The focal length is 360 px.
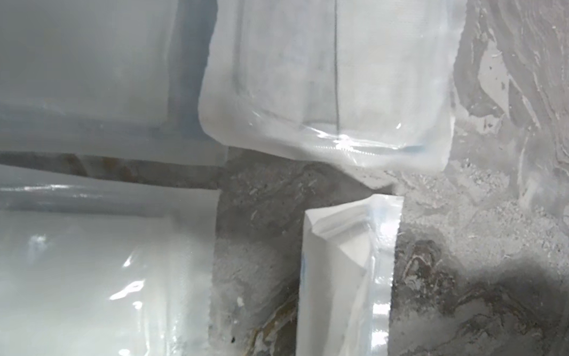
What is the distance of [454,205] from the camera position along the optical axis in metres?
0.18

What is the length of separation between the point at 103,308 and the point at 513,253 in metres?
0.21

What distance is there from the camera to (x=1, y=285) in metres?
0.11

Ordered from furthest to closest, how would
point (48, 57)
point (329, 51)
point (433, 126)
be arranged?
point (433, 126)
point (329, 51)
point (48, 57)

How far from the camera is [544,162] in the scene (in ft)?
0.67

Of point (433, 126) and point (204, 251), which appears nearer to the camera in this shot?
point (204, 251)

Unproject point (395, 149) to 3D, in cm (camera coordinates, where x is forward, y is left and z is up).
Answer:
(16.2, -5.1, 1.2)

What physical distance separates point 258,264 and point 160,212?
0.04 meters

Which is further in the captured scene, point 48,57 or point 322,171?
point 322,171

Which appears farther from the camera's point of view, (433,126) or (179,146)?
(433,126)

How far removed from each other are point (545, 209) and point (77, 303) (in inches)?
9.65

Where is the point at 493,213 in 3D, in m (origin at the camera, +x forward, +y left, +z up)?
(0.191, -0.116, -0.018)

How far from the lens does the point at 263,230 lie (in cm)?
14.1

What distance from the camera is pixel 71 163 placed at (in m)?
0.12

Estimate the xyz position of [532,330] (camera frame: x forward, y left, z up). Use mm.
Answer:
(216, -162, -93)

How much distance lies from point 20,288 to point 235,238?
0.07 metres

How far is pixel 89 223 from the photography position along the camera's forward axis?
0.12 m

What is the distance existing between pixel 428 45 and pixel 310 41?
0.06 meters

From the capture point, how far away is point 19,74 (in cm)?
10.9

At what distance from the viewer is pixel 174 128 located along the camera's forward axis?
0.410 ft

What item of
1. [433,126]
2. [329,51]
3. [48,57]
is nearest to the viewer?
[48,57]

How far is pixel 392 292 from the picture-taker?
0.552 feet

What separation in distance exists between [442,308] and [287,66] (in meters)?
0.14
